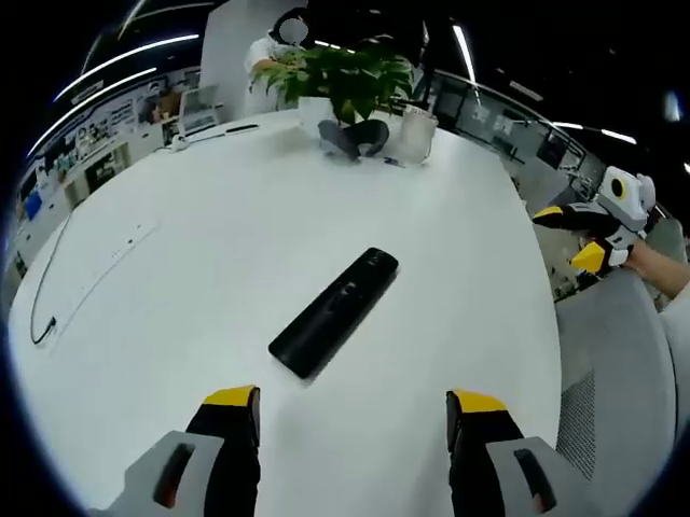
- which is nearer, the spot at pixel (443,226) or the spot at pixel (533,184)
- The spot at pixel (443,226)
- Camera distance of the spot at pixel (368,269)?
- 21.9 centimeters
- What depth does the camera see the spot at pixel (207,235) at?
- 23.7 centimeters
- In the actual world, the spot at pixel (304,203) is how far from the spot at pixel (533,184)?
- 128.0 centimeters
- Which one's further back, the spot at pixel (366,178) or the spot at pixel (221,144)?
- The spot at pixel (221,144)
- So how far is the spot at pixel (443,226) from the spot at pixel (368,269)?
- 17.6 centimeters
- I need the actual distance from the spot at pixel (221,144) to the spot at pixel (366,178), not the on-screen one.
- 45.3 centimeters
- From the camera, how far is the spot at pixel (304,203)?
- 30.5 centimeters
